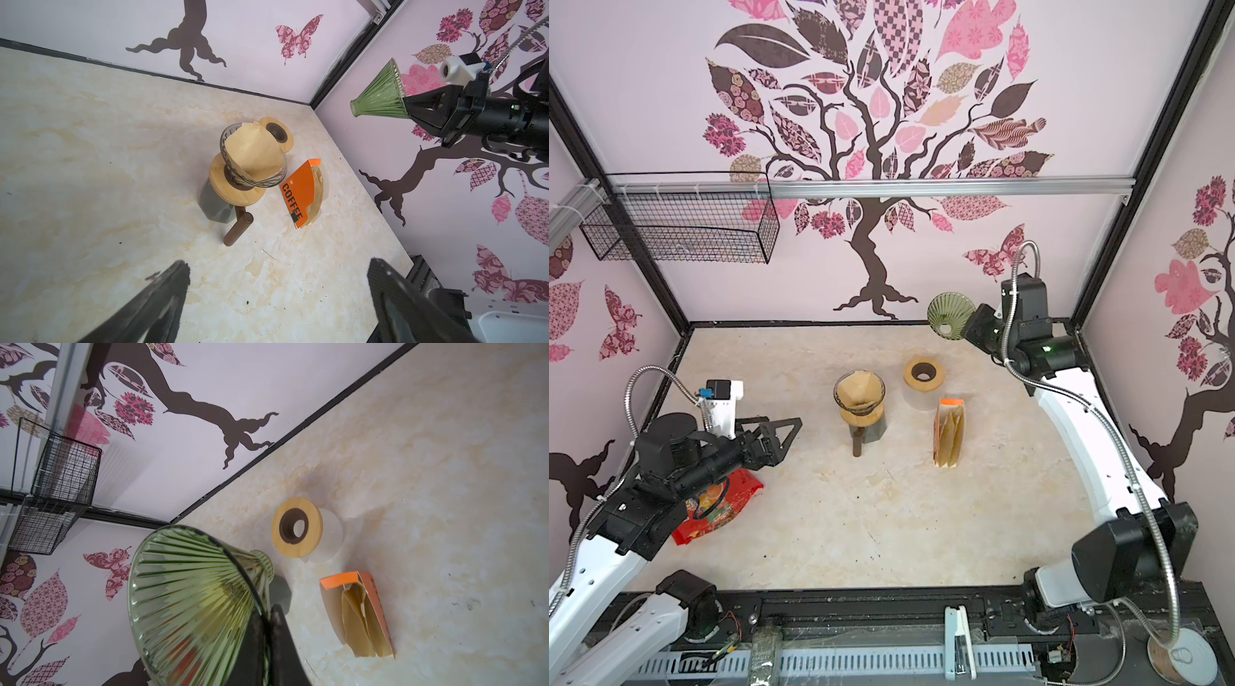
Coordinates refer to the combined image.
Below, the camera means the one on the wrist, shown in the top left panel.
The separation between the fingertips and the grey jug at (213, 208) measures 305 mm.
